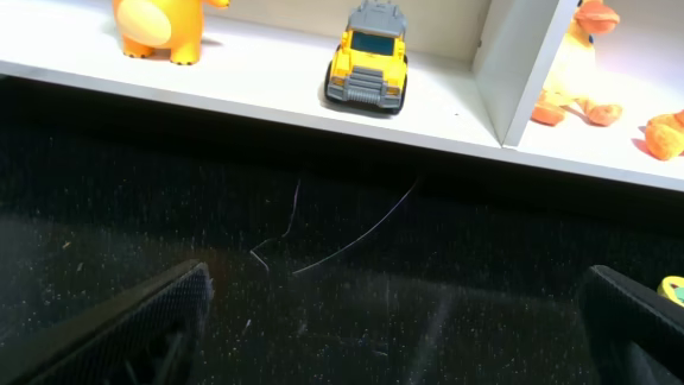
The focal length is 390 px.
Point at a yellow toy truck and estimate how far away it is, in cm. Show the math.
Location: (365, 80)
Opposite edges: (339, 47), (406, 61)
Size in pixels = sqrt((406 - 339)^2 + (61 - 47)^2) = 68 px
True size ≈ 5.2 cm
Distance = focal length * true size / size in pixels = 390 * 5.2 / 68 = 29.8 cm
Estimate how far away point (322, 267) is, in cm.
29.3
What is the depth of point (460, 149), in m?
0.30
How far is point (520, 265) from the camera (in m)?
0.33
